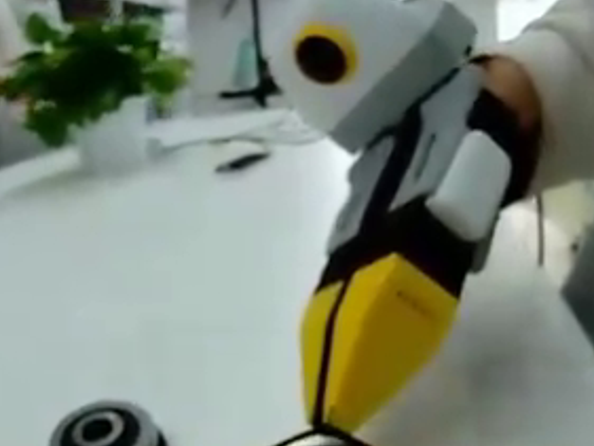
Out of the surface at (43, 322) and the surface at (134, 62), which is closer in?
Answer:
Out of the surface at (43, 322) and the surface at (134, 62), closest to the camera is the surface at (43, 322).
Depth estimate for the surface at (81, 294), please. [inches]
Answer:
From the lens, the surface at (81, 294) is about 11.3 inches away.
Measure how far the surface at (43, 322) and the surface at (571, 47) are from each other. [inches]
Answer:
The distance from the surface at (43, 322) to the surface at (571, 47) is 13.6 inches.
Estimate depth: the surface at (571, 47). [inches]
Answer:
The camera sees the surface at (571, 47) at a depth of 7.4 inches.
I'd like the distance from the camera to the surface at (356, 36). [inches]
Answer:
The surface at (356, 36) sits 6.5 inches from the camera.
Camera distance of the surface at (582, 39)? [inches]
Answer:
The surface at (582, 39) lies at roughly 7.3 inches from the camera.
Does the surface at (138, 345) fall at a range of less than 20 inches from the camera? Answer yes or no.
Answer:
yes
